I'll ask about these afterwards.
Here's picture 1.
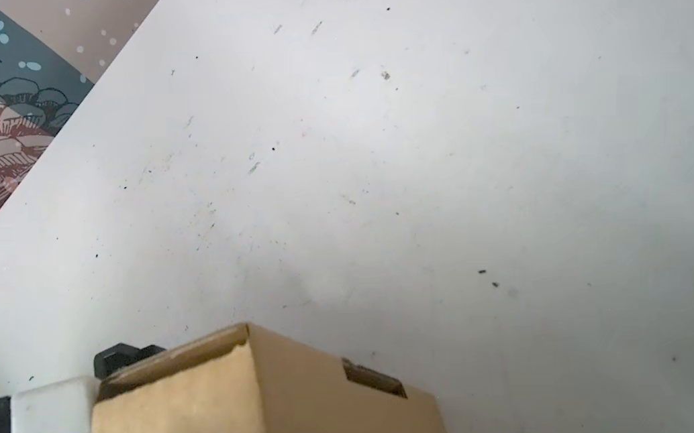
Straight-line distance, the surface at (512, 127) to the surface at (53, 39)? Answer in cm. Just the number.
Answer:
51.4
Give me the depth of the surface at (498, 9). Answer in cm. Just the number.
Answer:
30.9
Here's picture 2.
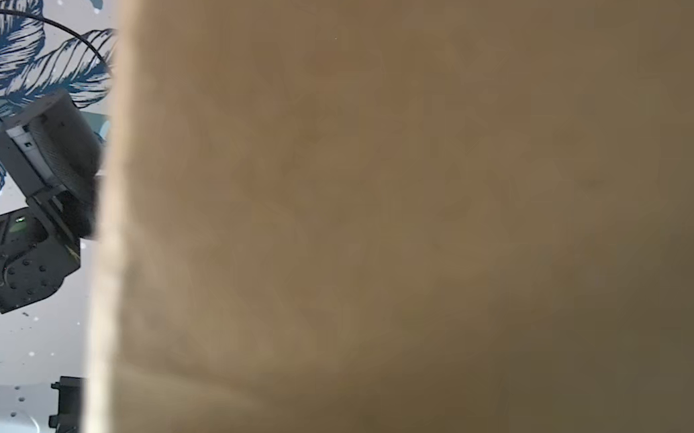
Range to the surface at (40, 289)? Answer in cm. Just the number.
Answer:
33.1
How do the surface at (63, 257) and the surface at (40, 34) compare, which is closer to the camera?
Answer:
surface at (63, 257)
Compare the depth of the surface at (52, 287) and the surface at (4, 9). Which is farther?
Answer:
surface at (4, 9)
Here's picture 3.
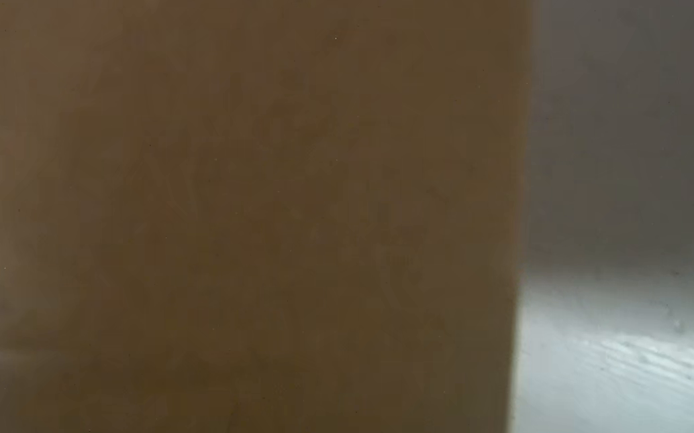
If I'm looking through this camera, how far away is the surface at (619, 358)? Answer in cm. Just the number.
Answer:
15.0
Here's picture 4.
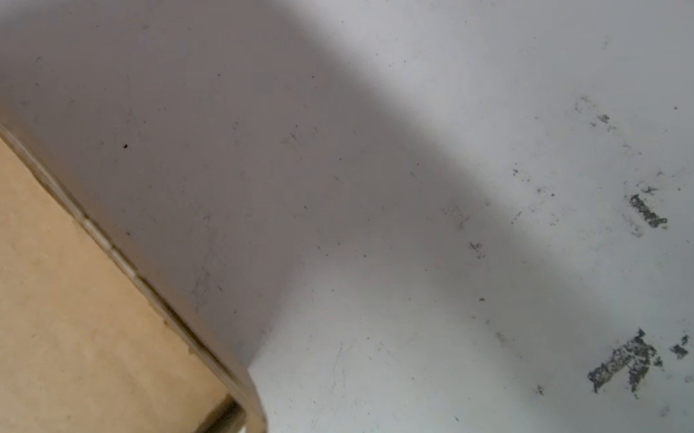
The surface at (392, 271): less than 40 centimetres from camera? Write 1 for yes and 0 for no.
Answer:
1
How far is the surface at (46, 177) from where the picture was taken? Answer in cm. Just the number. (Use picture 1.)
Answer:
45.9
